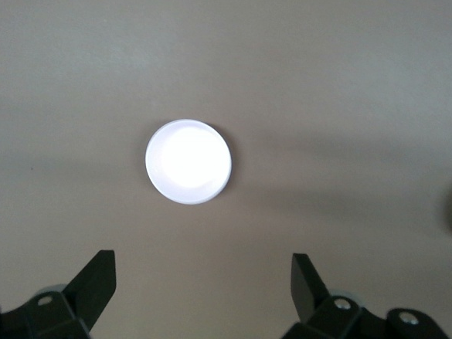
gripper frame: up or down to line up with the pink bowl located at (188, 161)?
Up.
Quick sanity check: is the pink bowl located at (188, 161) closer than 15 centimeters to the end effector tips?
No.
